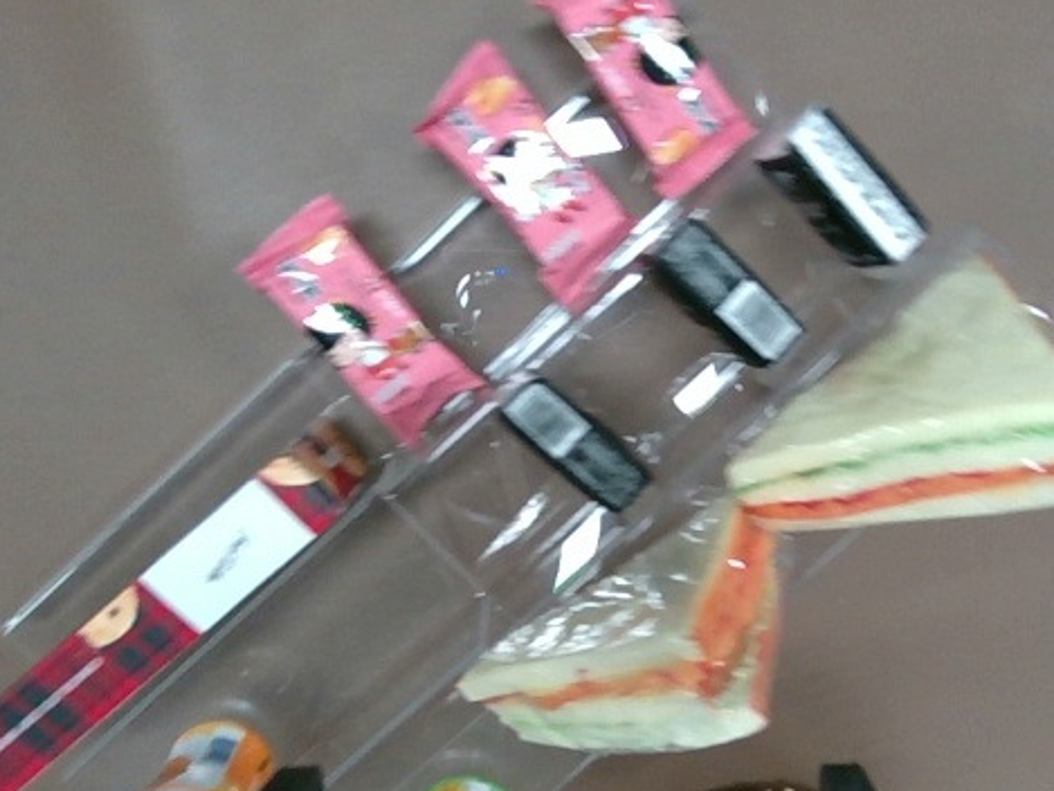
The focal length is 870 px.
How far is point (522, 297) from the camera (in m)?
0.51
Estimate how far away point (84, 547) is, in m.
0.51
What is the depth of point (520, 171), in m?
0.43
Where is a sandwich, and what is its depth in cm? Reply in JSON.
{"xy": [657, 661], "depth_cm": 30.4}
